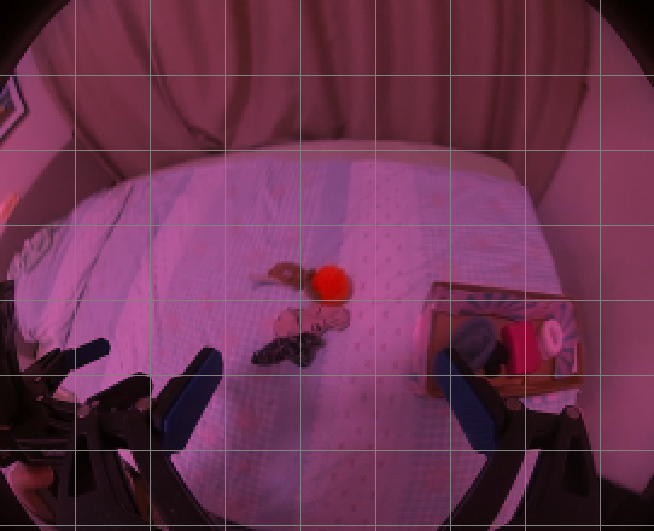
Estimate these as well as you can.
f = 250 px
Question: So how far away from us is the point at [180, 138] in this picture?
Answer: Around 74.6 centimeters.

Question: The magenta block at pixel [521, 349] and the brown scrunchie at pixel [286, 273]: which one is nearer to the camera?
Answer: The magenta block.

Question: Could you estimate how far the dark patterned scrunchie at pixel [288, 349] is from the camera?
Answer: Around 40.6 centimeters.

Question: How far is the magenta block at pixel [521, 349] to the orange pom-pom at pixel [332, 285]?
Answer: Around 36.6 centimeters.

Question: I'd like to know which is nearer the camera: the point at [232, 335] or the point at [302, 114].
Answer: The point at [232, 335].

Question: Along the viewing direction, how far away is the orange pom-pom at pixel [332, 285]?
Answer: Around 45.0 centimeters.

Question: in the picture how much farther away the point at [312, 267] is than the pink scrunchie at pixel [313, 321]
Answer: Around 6.8 centimeters.

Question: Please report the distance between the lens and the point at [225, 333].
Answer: Around 46.2 centimeters.

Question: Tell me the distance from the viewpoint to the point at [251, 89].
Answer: Around 60.4 centimeters.

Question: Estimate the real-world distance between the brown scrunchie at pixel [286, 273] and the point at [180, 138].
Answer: Around 77.4 centimeters.

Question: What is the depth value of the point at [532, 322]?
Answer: Around 35.8 centimeters.

